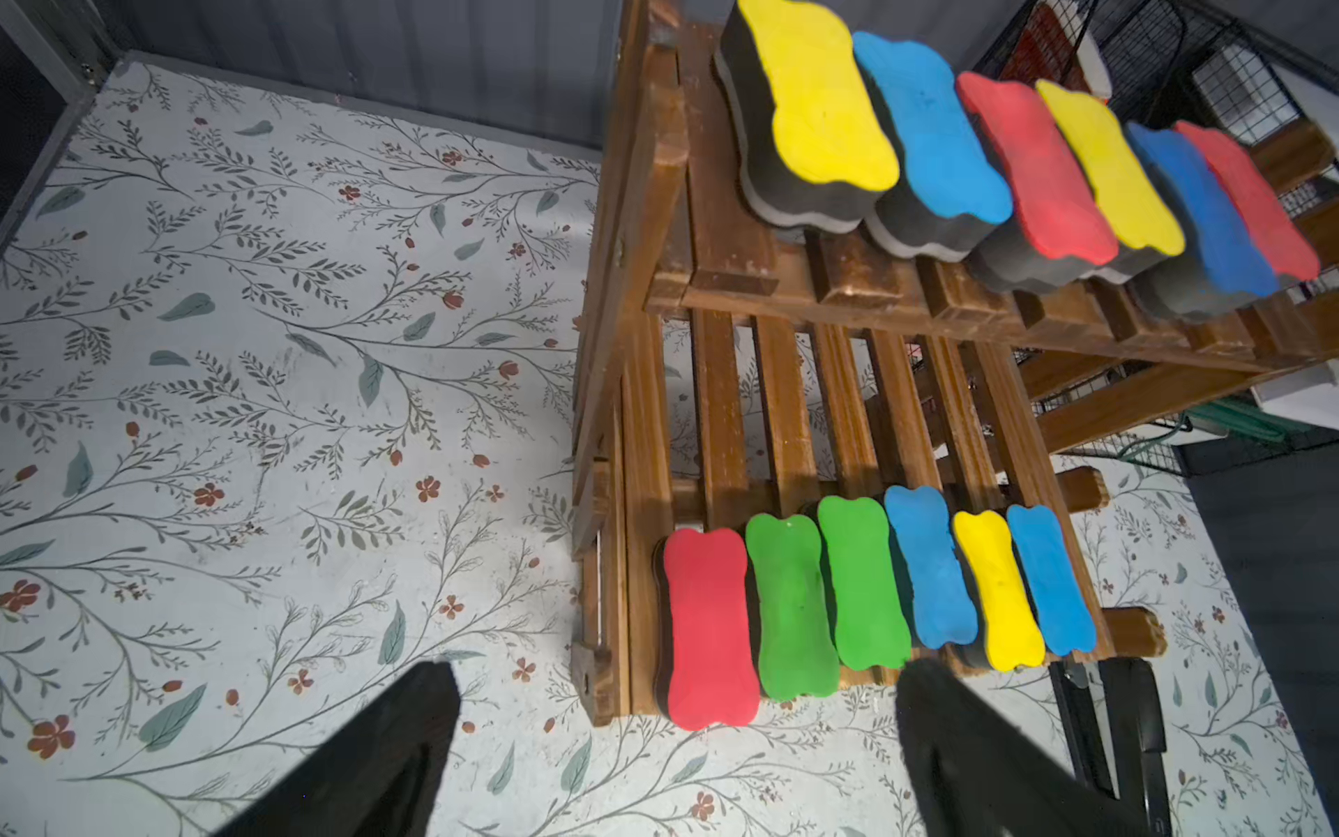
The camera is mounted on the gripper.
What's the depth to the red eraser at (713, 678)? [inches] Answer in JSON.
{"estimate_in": 7.0}
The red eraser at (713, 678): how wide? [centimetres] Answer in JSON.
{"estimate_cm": 3.2}
